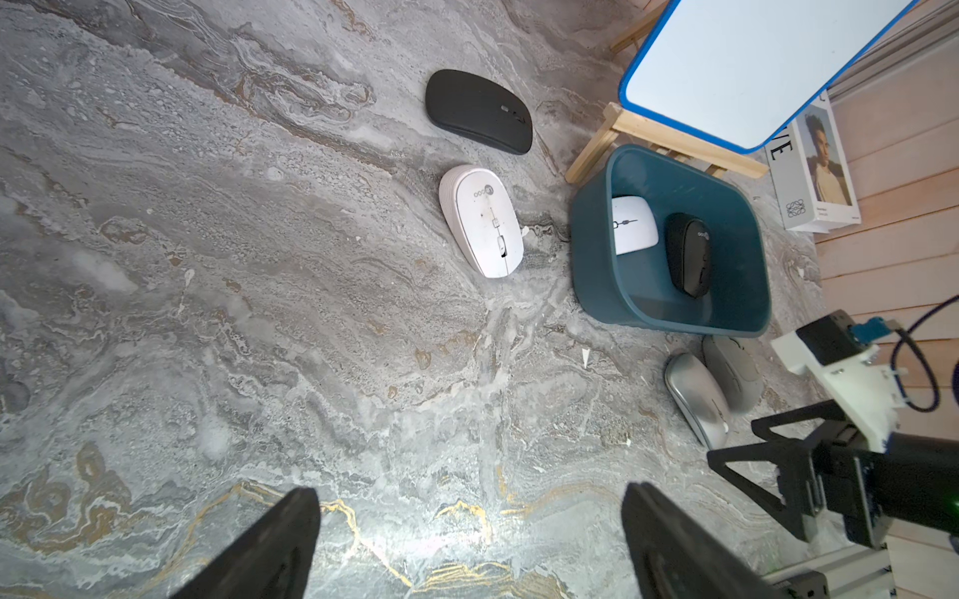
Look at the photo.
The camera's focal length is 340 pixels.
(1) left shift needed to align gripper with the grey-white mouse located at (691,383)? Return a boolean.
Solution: false
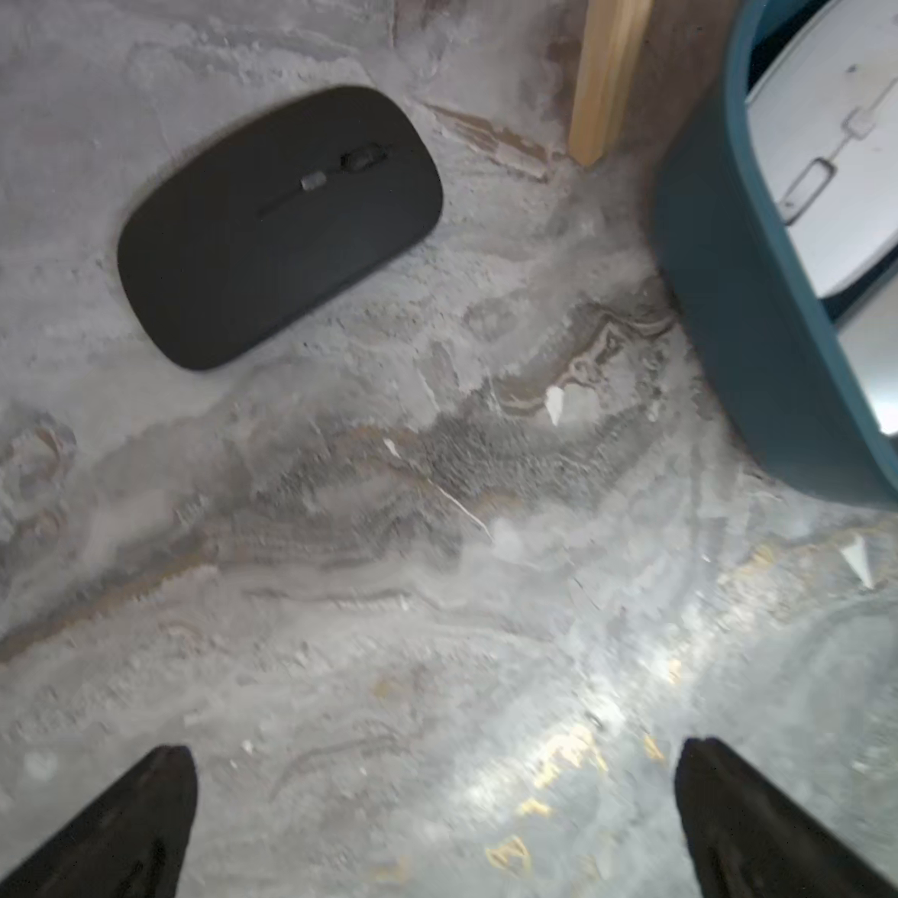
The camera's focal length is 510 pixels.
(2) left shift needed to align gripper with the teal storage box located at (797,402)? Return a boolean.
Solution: false
